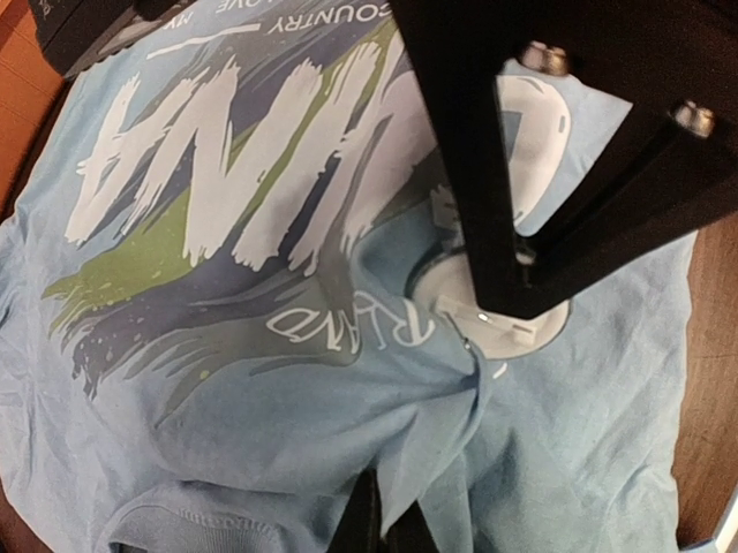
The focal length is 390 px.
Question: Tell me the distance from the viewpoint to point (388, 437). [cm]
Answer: 8.9 cm.

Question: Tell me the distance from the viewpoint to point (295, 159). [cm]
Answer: 15.5 cm.

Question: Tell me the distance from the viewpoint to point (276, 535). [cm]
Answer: 9.4 cm.

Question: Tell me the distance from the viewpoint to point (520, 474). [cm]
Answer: 9.3 cm.

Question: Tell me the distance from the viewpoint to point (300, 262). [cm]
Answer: 14.4 cm.

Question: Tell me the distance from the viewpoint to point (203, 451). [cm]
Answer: 10.1 cm.

